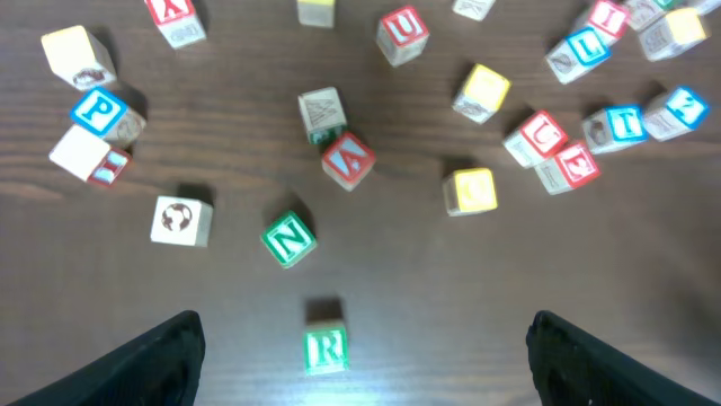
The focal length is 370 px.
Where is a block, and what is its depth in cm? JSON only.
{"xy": [347, 157], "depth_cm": 27.2}
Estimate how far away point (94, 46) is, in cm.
27.3
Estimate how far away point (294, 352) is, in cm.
27.6
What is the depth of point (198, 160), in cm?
29.1
